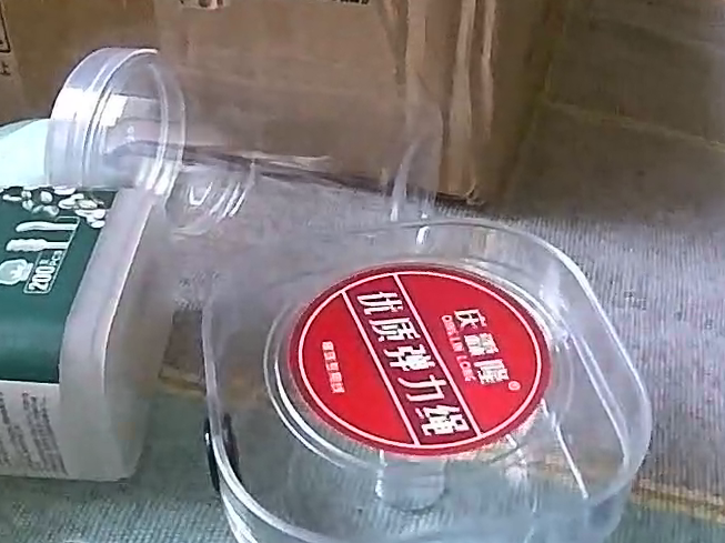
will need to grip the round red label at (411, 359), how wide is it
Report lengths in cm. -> 4.3 centimeters
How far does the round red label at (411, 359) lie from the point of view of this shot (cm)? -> 13.7 centimeters
